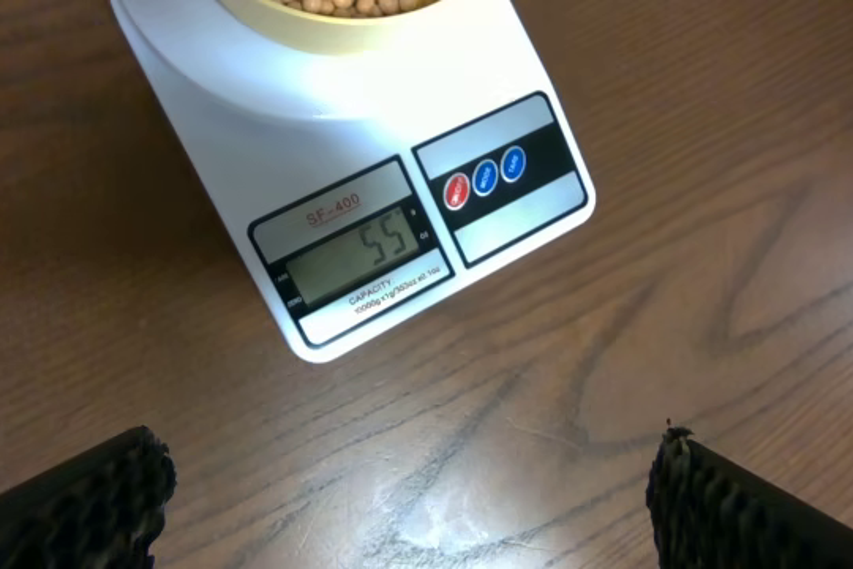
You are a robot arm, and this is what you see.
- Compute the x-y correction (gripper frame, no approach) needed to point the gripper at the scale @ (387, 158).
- left: 1.2 cm, then up: 2.7 cm
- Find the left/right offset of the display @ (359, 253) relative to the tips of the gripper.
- left: 2.3 cm
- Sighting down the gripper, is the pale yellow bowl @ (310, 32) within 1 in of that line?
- nope
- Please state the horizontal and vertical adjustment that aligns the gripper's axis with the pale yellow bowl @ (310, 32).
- left: 3.2 cm, then up: 7.3 cm
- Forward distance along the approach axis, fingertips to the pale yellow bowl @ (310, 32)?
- about 10.0 cm
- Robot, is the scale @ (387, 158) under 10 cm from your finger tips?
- nope
